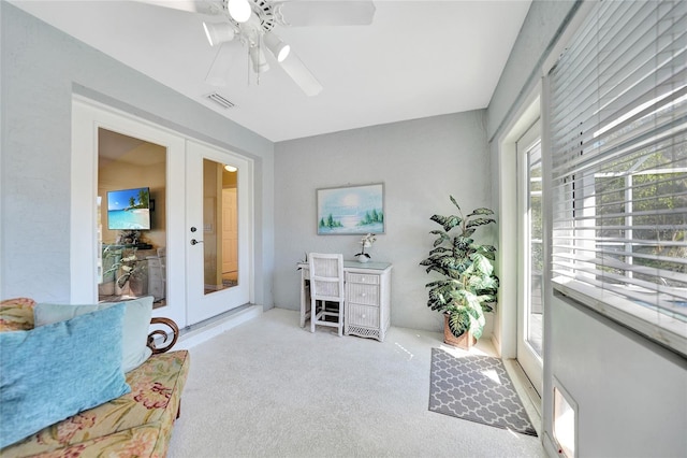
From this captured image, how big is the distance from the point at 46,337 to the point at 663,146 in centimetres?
229

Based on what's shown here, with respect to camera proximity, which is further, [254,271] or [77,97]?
[254,271]

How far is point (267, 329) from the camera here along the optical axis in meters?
2.81

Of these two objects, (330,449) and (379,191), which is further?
(379,191)

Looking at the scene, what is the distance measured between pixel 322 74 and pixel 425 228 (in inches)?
74.4

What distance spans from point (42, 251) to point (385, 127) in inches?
125

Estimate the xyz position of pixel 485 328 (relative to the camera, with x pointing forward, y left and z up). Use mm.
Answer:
(2555, -1520, -1061)

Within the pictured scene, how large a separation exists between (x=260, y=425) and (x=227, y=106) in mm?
2830

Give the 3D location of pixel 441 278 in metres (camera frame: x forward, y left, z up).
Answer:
(2.73, -1.12, -0.57)

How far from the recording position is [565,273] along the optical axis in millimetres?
1166

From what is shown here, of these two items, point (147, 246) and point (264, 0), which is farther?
point (147, 246)

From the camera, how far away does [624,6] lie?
0.78 meters

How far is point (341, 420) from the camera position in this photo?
146cm

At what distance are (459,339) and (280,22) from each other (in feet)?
9.27

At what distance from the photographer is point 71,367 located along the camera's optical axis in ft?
3.29

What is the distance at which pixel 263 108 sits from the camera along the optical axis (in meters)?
2.57

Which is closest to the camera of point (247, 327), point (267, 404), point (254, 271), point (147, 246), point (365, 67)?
point (267, 404)

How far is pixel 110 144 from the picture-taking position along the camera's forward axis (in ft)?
6.85

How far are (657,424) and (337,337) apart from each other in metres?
2.27

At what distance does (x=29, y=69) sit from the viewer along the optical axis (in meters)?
1.48

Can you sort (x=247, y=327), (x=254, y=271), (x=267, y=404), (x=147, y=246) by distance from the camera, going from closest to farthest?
(x=267, y=404)
(x=147, y=246)
(x=247, y=327)
(x=254, y=271)

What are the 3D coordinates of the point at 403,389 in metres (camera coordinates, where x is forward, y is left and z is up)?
(1.75, -0.44, -1.17)

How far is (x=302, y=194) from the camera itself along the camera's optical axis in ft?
11.4
